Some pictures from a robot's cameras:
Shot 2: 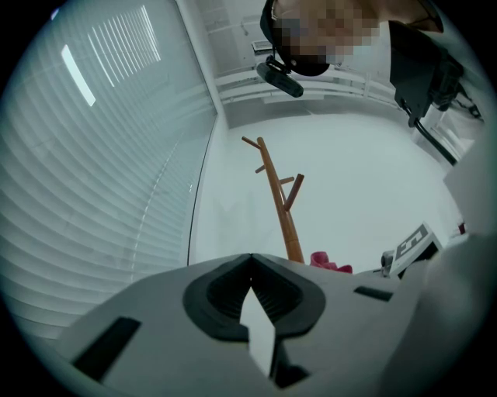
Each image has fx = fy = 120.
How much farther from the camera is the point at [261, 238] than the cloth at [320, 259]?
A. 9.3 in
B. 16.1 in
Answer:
B
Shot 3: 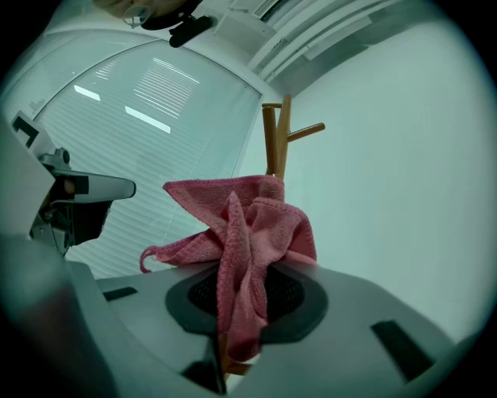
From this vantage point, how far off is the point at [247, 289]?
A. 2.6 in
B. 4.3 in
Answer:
A
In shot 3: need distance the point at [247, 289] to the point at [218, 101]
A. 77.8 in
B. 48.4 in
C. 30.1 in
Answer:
C
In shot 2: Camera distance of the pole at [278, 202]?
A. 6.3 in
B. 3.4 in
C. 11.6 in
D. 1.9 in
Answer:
C
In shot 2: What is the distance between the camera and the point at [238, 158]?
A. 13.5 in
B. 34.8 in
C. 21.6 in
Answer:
B
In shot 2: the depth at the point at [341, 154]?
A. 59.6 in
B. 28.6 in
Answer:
B
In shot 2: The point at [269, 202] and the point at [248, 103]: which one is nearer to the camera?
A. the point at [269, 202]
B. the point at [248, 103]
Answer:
A
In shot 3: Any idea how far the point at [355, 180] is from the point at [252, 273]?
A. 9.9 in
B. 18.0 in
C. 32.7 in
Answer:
B
